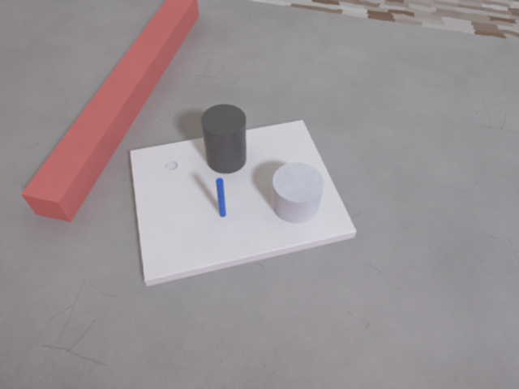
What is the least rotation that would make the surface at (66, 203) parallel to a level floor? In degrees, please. 90
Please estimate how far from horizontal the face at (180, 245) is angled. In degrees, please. 0
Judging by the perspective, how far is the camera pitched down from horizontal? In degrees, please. 53
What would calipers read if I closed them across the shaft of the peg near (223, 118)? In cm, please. 3
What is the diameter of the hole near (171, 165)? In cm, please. 1
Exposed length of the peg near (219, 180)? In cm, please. 4
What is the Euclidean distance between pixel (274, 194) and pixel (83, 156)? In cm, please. 14
